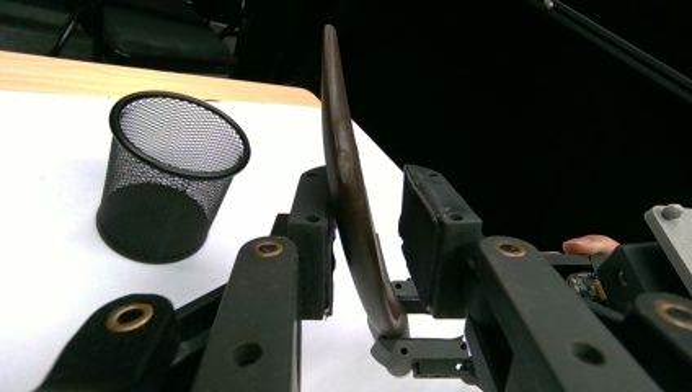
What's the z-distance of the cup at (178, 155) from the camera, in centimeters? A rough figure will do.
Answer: Close to 29 centimeters.
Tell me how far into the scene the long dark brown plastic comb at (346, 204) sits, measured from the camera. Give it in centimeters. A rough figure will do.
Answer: It's about 9 centimeters away.
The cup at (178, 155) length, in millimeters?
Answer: close to 127 millimeters
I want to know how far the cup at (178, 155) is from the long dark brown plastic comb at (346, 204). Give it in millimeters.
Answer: About 240 millimeters.
